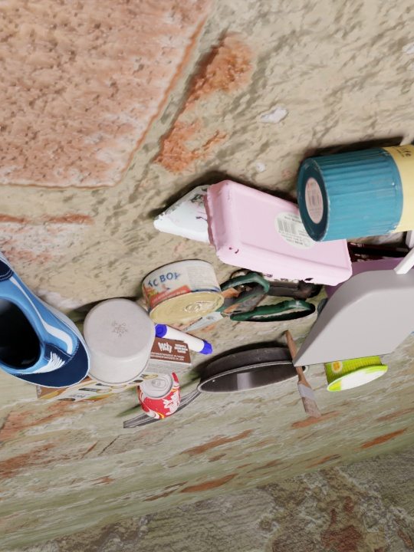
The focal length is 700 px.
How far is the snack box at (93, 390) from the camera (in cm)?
94.4
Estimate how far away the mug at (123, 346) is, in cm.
81.7
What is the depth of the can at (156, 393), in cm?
108.2
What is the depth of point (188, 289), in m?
0.77
